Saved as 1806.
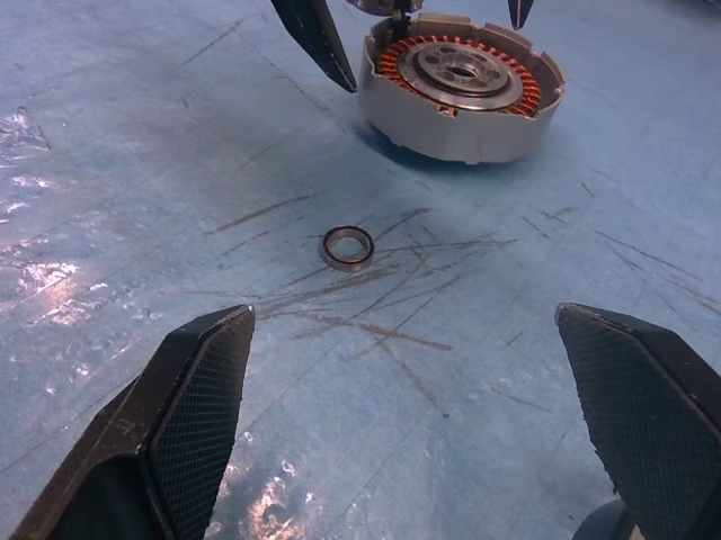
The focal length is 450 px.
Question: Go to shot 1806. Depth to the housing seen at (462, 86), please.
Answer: 0.202 meters

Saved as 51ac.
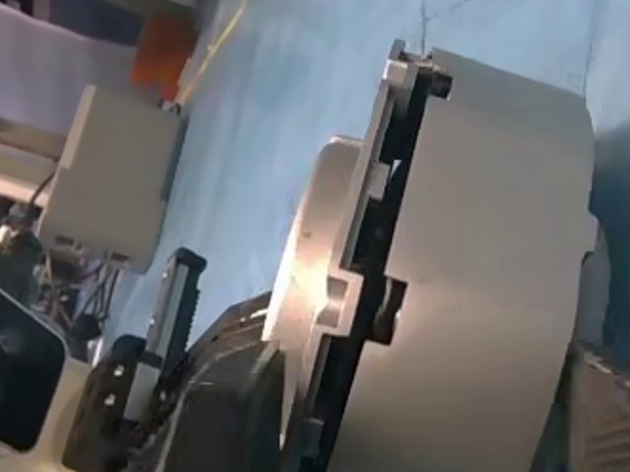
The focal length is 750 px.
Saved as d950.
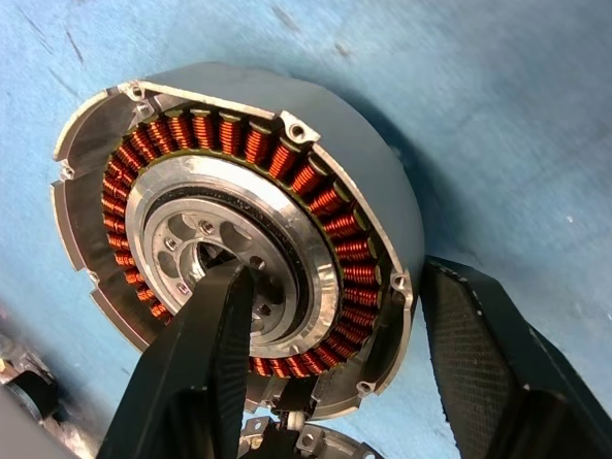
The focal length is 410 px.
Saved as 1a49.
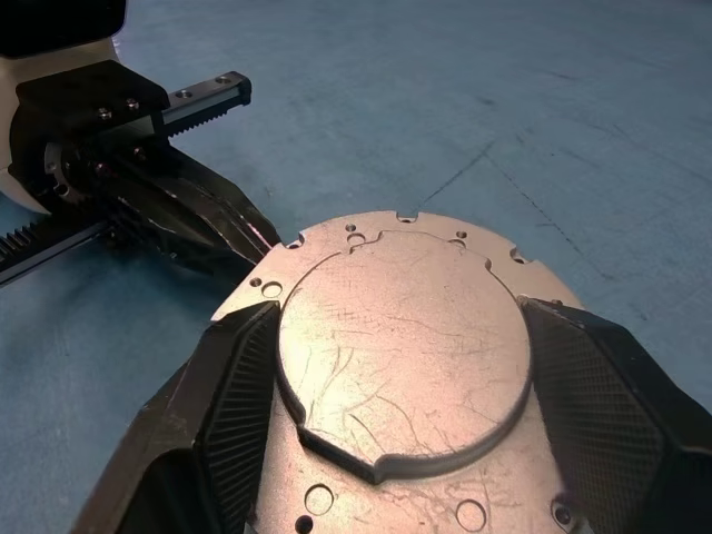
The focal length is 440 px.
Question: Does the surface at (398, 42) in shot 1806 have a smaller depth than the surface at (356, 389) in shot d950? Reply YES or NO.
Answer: NO

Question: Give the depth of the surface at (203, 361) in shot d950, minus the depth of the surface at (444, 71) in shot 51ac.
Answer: -0.060 meters

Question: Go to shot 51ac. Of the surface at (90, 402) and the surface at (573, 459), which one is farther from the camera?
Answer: the surface at (90, 402)

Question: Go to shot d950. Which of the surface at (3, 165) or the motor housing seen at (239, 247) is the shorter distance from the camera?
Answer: the motor housing seen at (239, 247)

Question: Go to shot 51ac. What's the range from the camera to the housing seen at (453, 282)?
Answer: 0.099 meters

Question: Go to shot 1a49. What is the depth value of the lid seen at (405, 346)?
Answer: 0.094 meters

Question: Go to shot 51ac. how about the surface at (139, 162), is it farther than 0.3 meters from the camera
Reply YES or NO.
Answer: YES

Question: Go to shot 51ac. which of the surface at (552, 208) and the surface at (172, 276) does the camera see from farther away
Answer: the surface at (172, 276)

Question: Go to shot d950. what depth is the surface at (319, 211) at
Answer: 0.088 meters

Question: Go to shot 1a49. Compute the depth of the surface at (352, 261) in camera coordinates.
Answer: 0.110 meters

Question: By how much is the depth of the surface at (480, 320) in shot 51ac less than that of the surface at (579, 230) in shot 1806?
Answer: 0.101 meters

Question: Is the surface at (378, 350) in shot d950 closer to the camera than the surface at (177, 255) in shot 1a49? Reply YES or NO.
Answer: YES

